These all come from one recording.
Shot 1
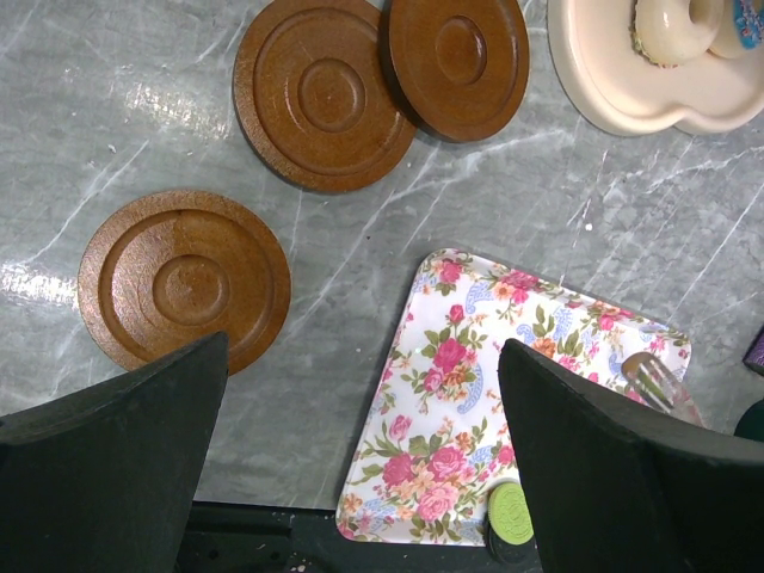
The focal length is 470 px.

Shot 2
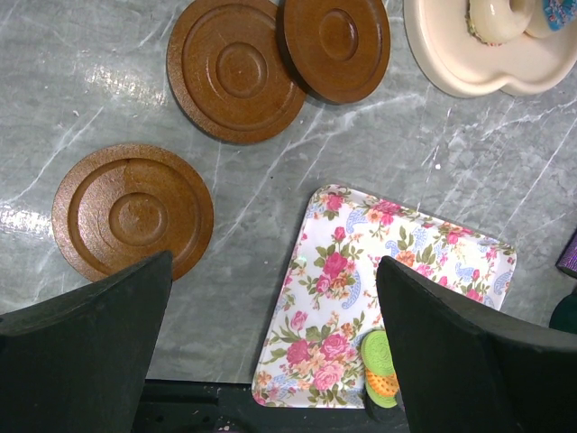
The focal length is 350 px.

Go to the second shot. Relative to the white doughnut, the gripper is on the left.
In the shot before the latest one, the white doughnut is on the right.
